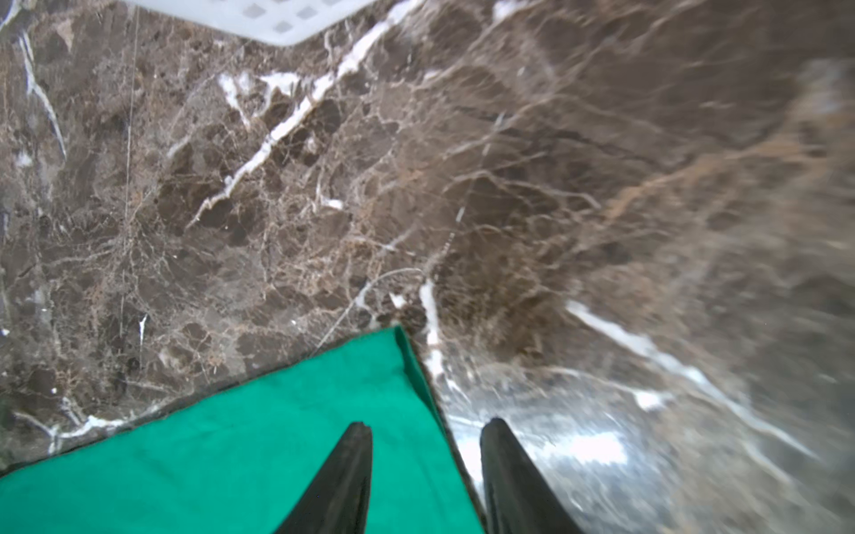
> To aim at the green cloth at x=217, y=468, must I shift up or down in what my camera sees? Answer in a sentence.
In the gripper's camera frame, the direction toward the green cloth is down.
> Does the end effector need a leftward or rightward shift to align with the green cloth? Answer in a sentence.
Horizontally, the green cloth is offset from the gripper to the left.
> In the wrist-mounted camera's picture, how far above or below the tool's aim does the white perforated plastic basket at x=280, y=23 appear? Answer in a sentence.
In the gripper's frame, the white perforated plastic basket sits relative to its pointing line, up or down, at 11.2 centimeters up.
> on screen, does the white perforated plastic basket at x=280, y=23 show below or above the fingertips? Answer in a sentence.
In the camera image, the white perforated plastic basket at x=280, y=23 is above the fingertips.
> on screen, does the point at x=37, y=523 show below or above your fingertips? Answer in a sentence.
The point at x=37, y=523 appears below the fingertips in the image.
